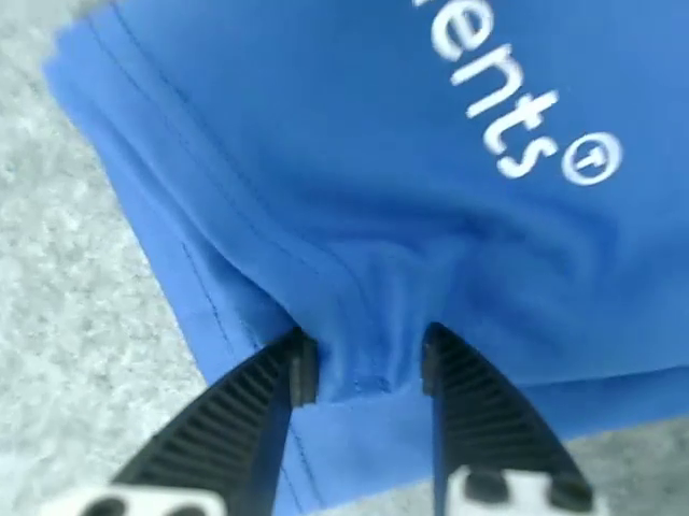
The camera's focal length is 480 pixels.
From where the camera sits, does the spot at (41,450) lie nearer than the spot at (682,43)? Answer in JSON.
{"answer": false}

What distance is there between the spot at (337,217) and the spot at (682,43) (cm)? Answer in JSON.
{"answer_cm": 9}

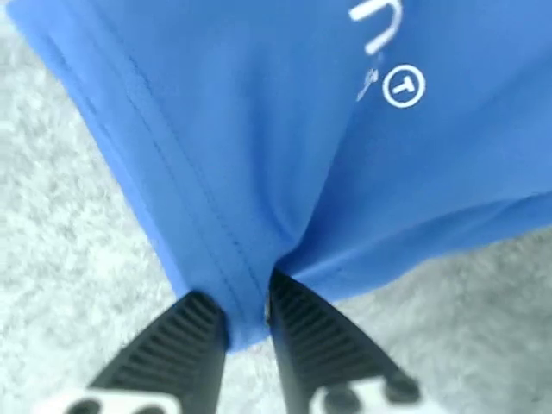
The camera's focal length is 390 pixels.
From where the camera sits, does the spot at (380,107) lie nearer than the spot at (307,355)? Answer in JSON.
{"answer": false}

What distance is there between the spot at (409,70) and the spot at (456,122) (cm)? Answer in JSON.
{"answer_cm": 2}

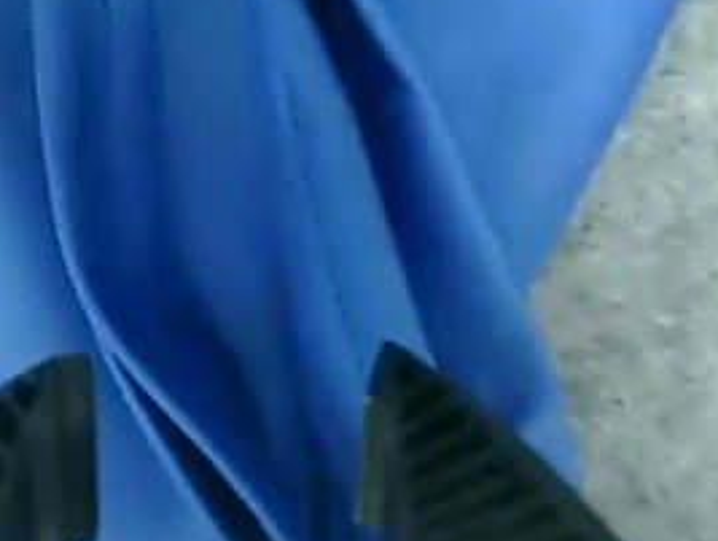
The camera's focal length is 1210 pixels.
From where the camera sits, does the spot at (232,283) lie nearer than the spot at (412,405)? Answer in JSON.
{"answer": false}

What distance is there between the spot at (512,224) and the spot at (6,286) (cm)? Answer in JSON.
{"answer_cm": 7}

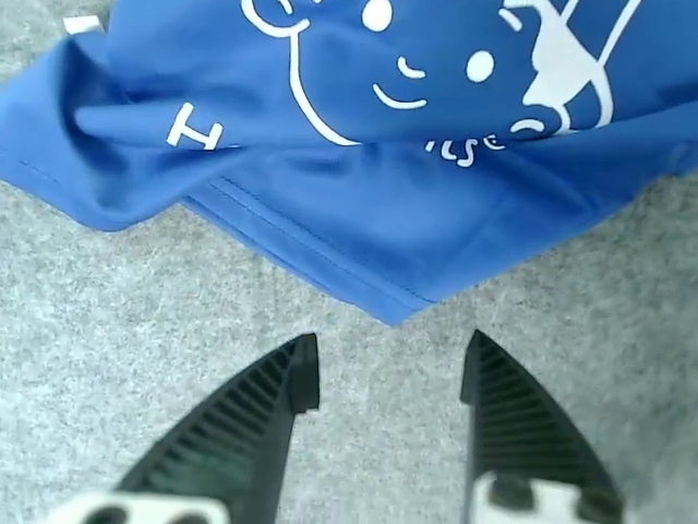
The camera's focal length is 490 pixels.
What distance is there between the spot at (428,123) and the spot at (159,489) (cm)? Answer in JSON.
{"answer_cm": 16}

